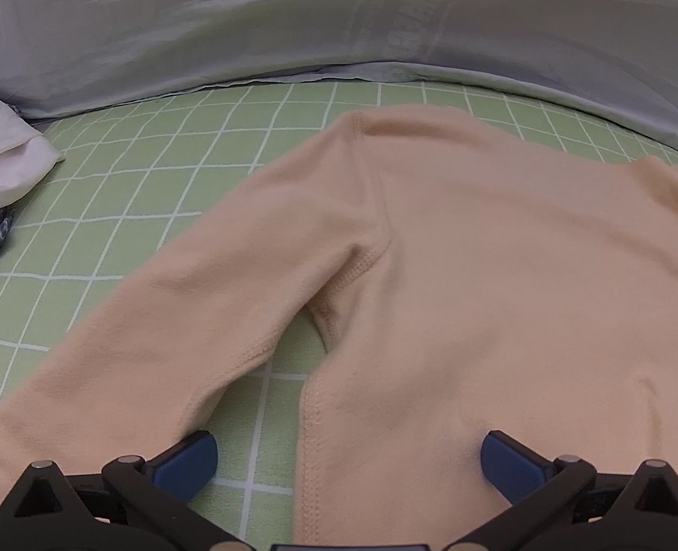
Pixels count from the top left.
From where the camera stands, is the quilt @ (188, 30) or the surface at (575, 365) closer? Tell me briefly. Answer: Going with the surface at (575, 365).
What is the true 3D distance from the quilt @ (188, 30) to the bed @ (264, 111)? Roughly is fine. Tell me briefly. Answer: Somewhere around 0.12 m.
checking depth order, the surface at (230, 406) or the bed @ (264, 111) nearer the camera? Answer in a sentence. Answer: That's the surface at (230, 406).
Which is further into the scene, the surface at (272, 73) or the surface at (478, 462)? Answer in a sentence. Answer: The surface at (272, 73) is more distant.
Which sits in front relative to the camera, the surface at (599, 132) or the surface at (277, 442)? Answer in a sentence. Answer: That would be the surface at (277, 442).
Give me the depth of the surface at (570, 274). Roughly is fine. Answer in a sentence. Answer: It's 0.19 m away.
